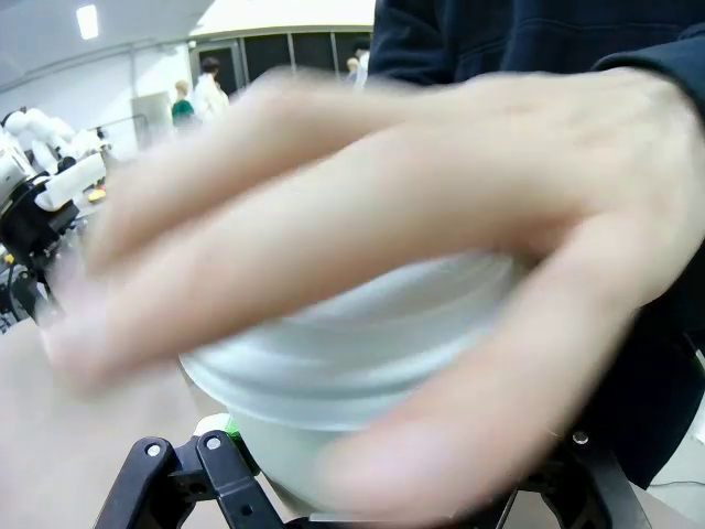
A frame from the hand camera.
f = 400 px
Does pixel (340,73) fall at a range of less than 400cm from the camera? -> no
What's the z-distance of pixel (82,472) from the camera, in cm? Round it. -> 29cm
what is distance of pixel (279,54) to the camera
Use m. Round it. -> 5.96m
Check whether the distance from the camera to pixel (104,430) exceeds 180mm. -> yes
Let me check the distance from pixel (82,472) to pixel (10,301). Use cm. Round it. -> 185cm
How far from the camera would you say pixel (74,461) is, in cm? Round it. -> 31cm
